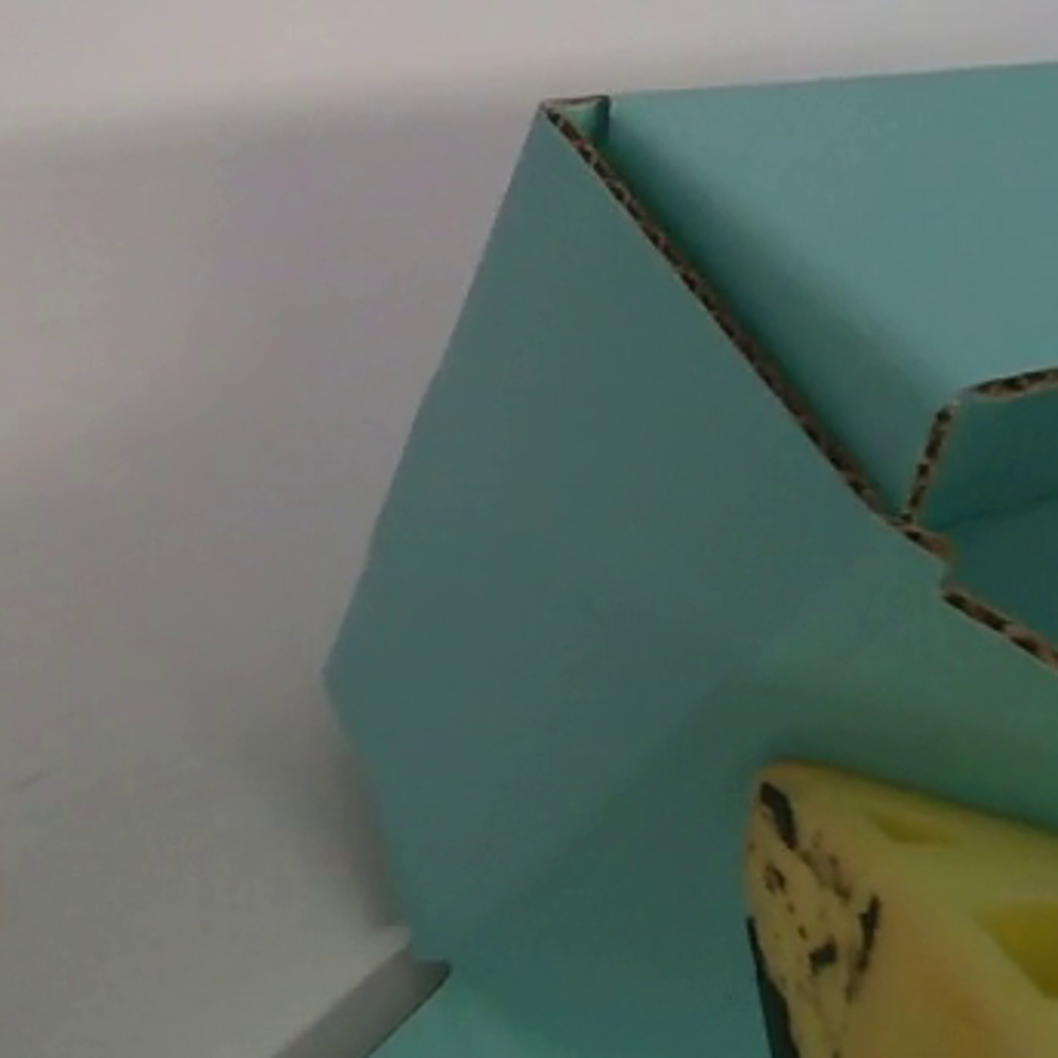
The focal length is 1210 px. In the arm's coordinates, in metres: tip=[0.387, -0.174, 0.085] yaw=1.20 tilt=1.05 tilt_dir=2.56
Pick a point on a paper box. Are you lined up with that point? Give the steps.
Paper box: pixel (804, 355)
Where the gripper would land if lowered straight down: (174, 947)
Error right in the image: about 0.021 m
Error up in the image: about 0.027 m
Image right, in the arm's axes = (cos(yaw), sin(yaw)) = (cos(1.20), sin(1.20)) = (0.362, 0.932)
Image up, in the arm's axes = (-sin(yaw), cos(yaw)) = (-0.932, 0.362)
Move = error right * image right + error up * image up = 0.021 * (0.362, 0.932) + 0.027 * (-0.932, 0.362) = (-0.018, 0.029) m
New position = tip + move = (0.387, -0.174) + (-0.018, 0.029) = (0.369, -0.145) m
Length of the move = sqrt((-0.018)^2 + 0.029^2) = 0.034 m
Lined up (within 0.02 m)? 0.034 >= 0.02, so no
